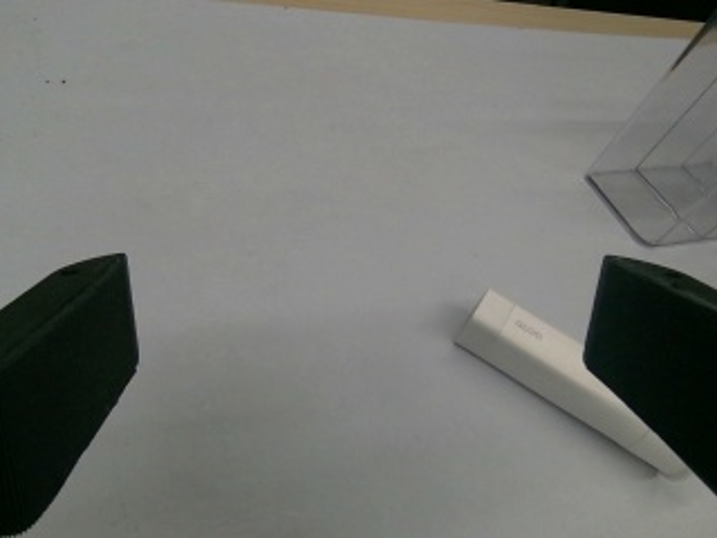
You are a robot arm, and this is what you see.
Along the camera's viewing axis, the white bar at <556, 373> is 0.185 m out.
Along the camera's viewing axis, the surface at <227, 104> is 0.264 m out.
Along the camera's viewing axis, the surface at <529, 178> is 0.288 m out.
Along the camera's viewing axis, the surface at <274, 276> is 0.201 m out.
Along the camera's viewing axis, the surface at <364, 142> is 0.271 m out.
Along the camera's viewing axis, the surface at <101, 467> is 0.143 m out.
